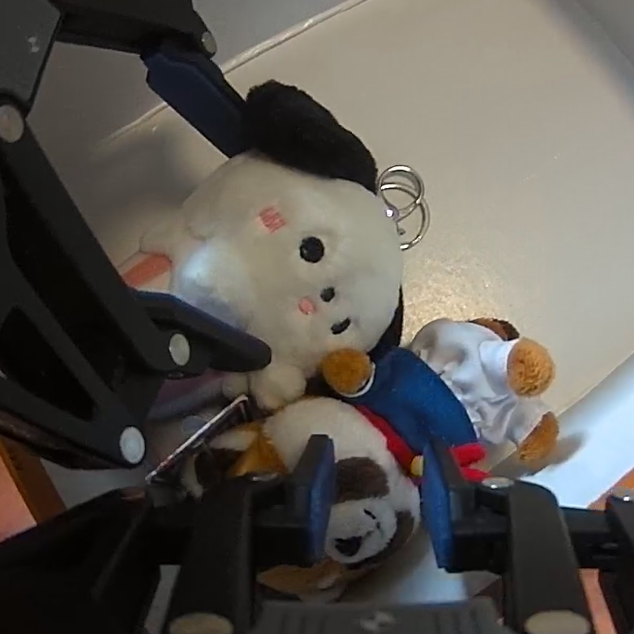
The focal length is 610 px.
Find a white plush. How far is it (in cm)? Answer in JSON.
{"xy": [230, 244], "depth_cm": 16.7}
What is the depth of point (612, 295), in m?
0.251
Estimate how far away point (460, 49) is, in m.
0.265
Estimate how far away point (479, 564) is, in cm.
9.3
